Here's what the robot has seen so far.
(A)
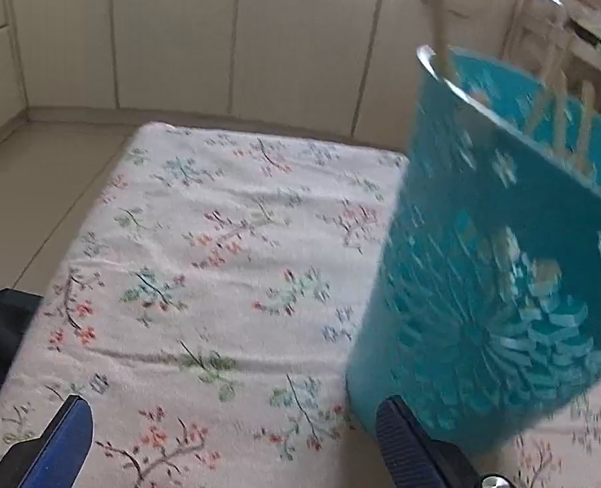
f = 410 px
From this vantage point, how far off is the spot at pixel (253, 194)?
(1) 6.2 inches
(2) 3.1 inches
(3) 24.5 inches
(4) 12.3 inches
(4)
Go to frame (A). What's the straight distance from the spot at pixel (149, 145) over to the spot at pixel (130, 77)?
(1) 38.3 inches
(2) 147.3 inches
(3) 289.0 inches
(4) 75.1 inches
(1)
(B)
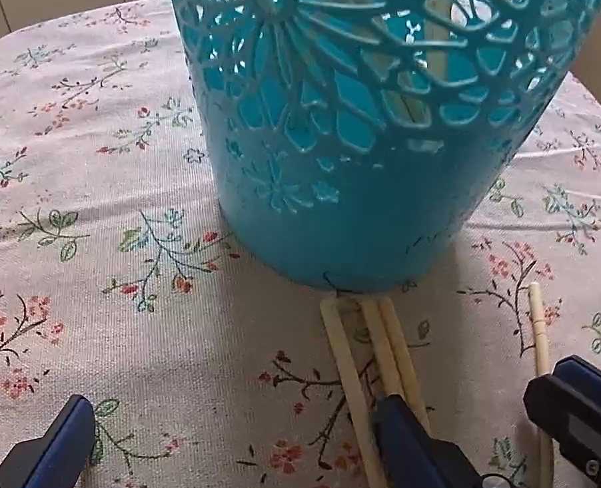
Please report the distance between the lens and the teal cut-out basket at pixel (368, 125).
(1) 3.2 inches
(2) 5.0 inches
(1)
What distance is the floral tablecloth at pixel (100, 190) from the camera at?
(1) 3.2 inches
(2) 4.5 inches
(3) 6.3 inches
(3)
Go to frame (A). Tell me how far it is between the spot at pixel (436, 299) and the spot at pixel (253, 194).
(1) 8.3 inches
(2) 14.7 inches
(1)
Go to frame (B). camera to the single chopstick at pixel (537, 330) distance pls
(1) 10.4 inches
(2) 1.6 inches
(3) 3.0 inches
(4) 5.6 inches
(4)
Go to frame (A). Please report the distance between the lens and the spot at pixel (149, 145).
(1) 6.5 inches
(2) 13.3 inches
(2)
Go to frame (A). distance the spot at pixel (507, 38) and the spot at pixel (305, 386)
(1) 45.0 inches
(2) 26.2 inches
(1)
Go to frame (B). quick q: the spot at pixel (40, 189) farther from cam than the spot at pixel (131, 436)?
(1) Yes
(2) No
(1)
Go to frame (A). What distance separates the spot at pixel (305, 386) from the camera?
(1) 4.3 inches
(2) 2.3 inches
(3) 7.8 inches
(3)
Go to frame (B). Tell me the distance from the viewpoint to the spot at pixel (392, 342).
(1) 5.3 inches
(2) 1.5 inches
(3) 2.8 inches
(1)
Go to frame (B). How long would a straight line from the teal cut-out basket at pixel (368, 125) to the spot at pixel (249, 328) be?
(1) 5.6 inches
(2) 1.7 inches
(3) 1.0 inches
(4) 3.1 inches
(4)
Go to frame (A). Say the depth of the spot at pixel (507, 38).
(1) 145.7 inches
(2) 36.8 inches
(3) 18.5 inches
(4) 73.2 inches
(2)
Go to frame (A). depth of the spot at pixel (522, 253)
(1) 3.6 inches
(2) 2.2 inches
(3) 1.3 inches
(1)
